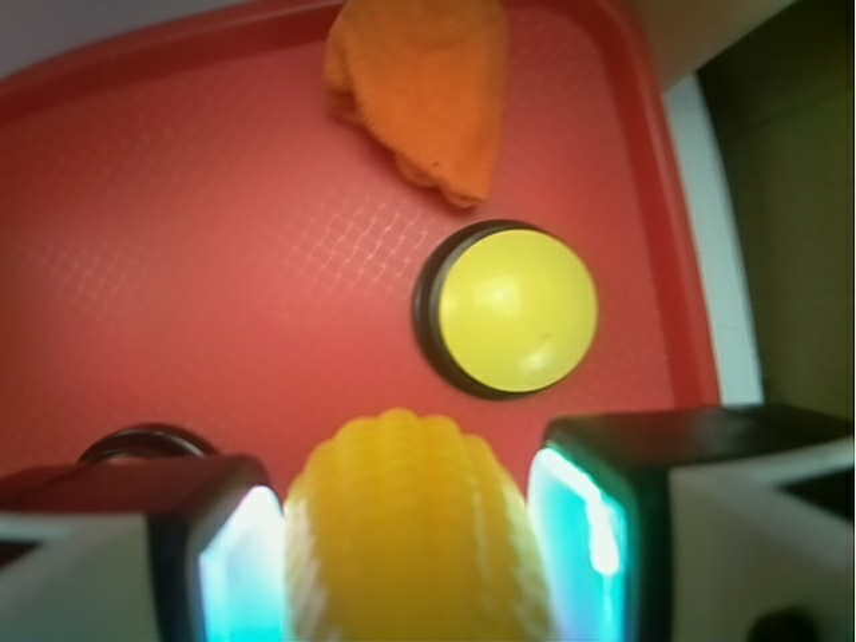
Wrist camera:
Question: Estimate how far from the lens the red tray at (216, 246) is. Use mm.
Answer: 214 mm

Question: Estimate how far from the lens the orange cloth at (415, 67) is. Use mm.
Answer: 181 mm

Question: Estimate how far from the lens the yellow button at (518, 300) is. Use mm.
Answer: 185 mm

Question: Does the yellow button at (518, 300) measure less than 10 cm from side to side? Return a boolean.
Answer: true

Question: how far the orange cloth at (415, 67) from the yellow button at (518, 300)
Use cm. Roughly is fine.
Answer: 11 cm

